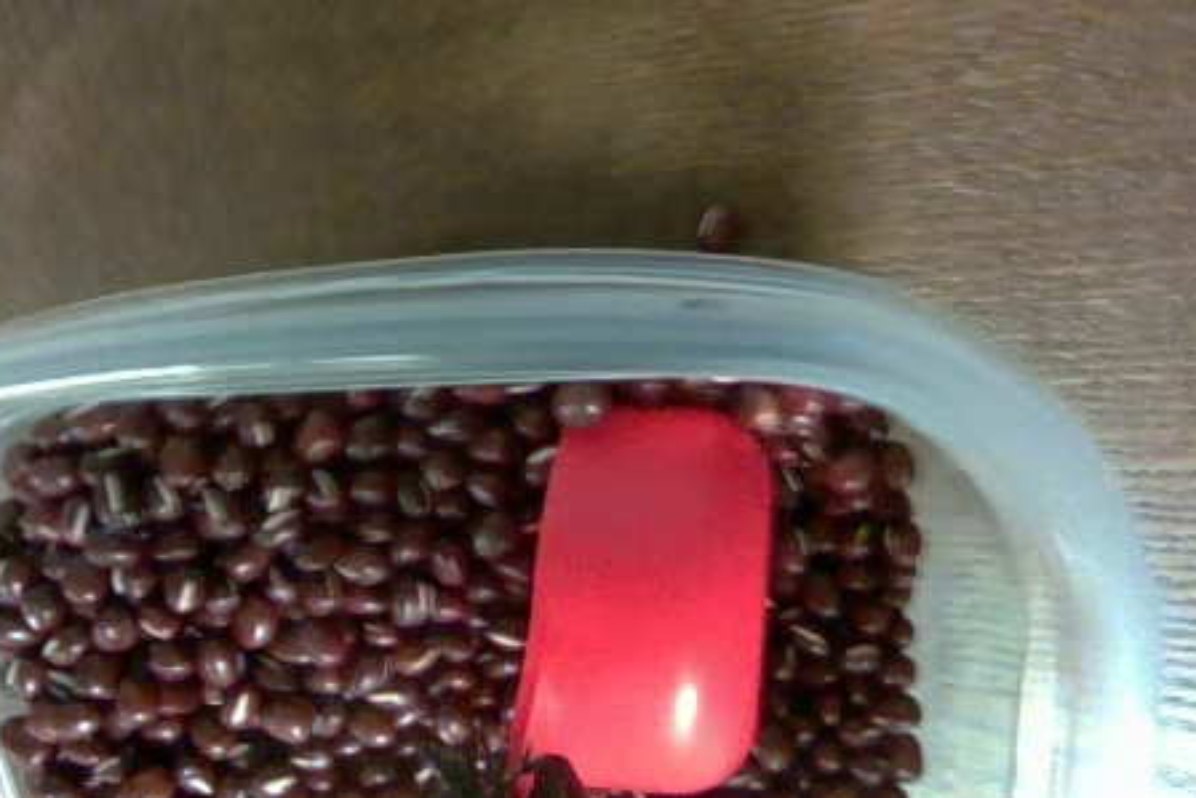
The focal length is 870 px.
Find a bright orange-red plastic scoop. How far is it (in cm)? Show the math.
Position in the image: (642, 676)
Endpoints: (627, 789), (669, 413)
Apparent size = √((669 − 627)² + (789 − 413)²) = 378 px
Physical size ≈ 5.0 cm
Depth = focal length × physical size / apparent size = 870 × 5.0 / 378 = 11.5 cm
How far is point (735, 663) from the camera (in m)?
0.112
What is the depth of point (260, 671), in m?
0.126
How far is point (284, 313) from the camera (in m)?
0.090
